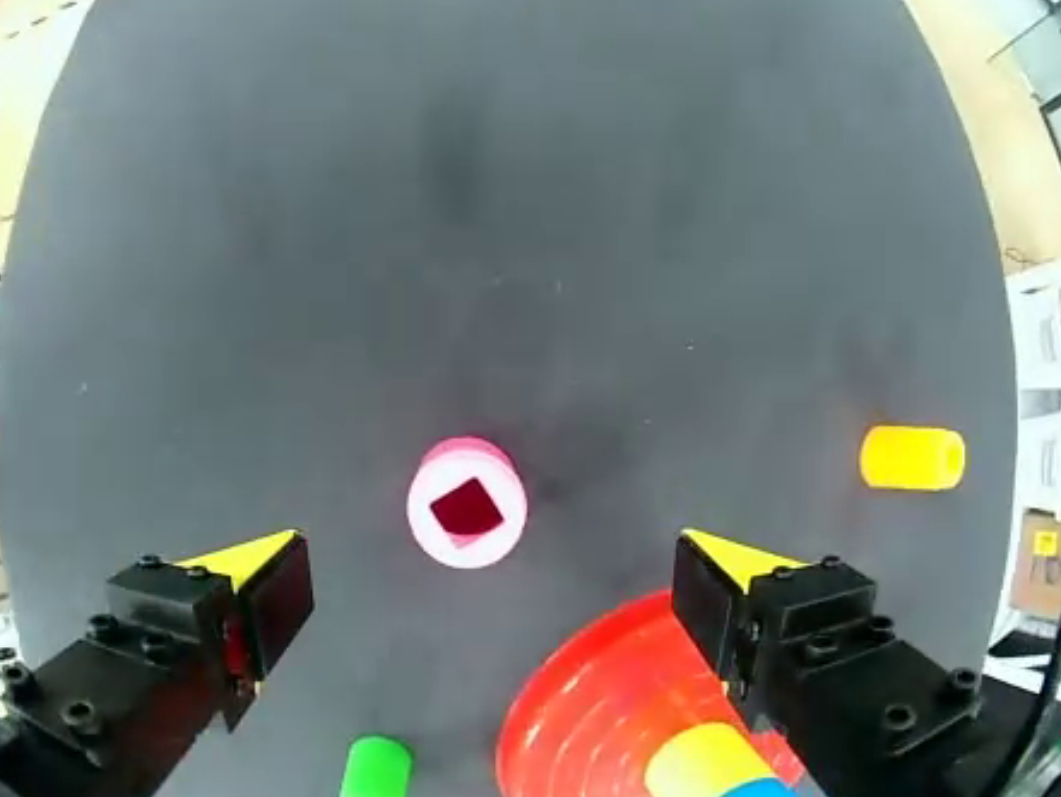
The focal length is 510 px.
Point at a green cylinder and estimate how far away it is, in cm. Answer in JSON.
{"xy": [376, 781], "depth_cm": 14.7}
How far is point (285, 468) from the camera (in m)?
0.19
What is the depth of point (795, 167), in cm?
22.3
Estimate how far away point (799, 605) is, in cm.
5.9
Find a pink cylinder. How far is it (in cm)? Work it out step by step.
Location: (467, 504)
Opposite edges: (407, 502), (525, 502)
Span in the image = 525 - 407 = 118 px
Real span ≈ 3.4 cm
Depth = focal length · real span / span in the image = 510 · 3.4 / 118 = 14.7 cm
